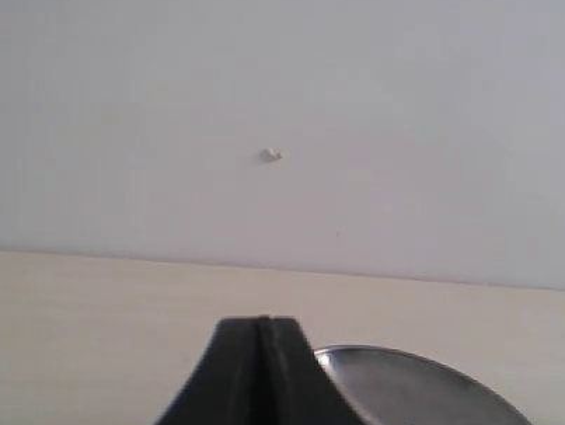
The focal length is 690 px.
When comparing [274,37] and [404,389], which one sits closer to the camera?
[404,389]

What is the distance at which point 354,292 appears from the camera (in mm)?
717

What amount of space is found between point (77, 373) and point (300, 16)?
365 millimetres

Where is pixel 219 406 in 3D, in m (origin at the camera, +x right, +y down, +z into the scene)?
(-0.008, 0.024, 0.087)

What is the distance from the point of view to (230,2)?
615mm

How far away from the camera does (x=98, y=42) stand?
0.609 meters

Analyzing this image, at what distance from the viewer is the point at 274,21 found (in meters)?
0.630

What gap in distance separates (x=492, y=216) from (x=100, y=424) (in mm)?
476

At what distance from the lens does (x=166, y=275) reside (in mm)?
677

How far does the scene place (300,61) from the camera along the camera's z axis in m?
0.650

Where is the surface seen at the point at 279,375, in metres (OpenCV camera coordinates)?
(0.000, 0.022, 0.095)

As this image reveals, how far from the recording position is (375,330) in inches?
25.54

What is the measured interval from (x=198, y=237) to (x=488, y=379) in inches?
11.94

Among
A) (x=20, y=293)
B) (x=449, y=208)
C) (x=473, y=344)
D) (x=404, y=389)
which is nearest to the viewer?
(x=404, y=389)

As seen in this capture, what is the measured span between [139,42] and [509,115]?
1.238 feet

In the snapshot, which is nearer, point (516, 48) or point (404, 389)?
point (404, 389)

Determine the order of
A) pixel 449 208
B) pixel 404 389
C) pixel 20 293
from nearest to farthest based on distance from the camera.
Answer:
1. pixel 404 389
2. pixel 20 293
3. pixel 449 208

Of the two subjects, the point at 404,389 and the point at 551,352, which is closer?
the point at 404,389

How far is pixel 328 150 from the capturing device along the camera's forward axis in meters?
0.693

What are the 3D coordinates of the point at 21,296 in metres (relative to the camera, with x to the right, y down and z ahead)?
(-0.227, 0.073, 0.598)

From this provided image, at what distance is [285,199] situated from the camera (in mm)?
706

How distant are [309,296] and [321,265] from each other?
6.5cm

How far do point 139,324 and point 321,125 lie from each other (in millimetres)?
259
